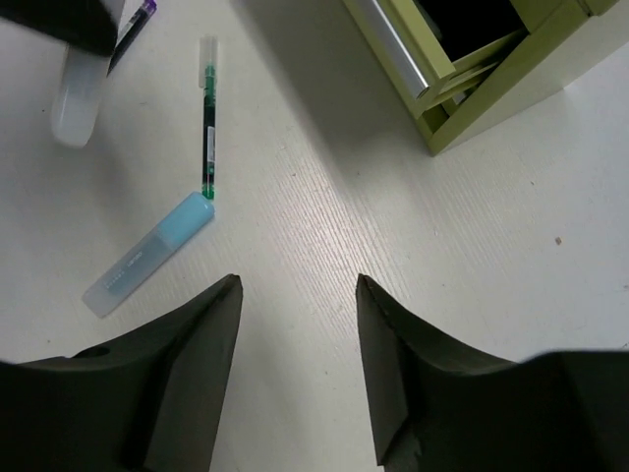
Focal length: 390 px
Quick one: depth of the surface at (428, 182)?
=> The depth is 0.333 m.
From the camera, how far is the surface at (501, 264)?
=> About 0.330 m.
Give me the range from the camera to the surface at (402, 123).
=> It's roughly 0.338 m from the lens.
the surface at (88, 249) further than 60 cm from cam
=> no
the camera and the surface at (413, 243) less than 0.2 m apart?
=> no
